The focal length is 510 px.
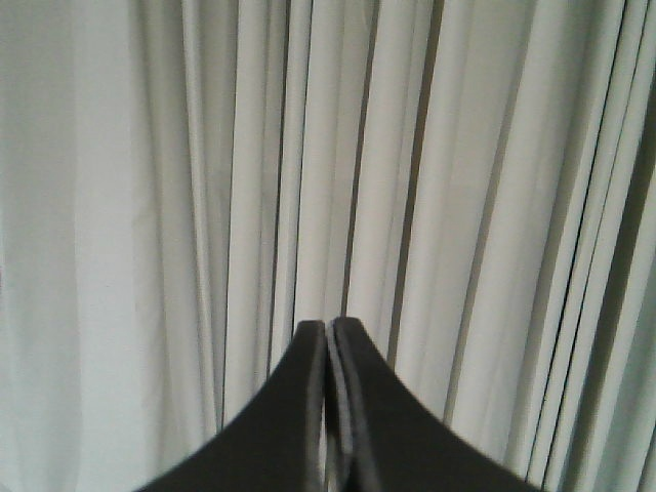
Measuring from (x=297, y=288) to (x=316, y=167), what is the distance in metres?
0.243

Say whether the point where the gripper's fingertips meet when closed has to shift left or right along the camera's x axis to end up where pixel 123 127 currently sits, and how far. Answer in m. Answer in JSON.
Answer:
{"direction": "left", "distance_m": 0.345}

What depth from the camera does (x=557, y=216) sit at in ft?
3.164

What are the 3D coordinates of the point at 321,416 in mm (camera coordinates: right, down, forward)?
(-2, 31, 85)

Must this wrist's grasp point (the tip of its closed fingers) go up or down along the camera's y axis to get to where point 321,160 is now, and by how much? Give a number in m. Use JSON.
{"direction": "up", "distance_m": 0.153}

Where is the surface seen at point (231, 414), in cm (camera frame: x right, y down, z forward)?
(-21.2, 39.5, 109.1)

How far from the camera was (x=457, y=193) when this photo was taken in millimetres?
954

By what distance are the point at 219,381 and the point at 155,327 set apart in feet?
0.709

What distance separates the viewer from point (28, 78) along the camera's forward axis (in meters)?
0.822

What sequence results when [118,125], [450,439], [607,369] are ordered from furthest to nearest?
[607,369] → [118,125] → [450,439]

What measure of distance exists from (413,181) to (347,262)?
8.34 inches

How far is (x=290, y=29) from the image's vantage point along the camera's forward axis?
855 mm

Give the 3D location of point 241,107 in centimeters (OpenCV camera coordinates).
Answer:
(-15.5, -21.3, 88.9)

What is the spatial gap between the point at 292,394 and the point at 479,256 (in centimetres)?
95.6

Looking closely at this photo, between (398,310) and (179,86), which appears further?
(398,310)

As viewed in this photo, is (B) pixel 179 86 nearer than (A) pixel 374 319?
Yes

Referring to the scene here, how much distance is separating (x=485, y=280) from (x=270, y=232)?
429mm

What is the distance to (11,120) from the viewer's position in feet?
2.708

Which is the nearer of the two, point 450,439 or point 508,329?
point 450,439

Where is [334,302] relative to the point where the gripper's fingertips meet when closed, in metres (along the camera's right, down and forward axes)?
(0.008, 0.122, 0.926)

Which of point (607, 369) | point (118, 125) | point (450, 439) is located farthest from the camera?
point (607, 369)

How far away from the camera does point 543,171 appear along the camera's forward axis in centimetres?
93.9

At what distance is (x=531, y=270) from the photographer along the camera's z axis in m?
1.003

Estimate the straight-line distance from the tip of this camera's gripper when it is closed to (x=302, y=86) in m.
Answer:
0.805

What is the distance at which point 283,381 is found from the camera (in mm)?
87

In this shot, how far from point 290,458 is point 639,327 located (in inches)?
44.49

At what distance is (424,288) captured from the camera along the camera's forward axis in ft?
3.268
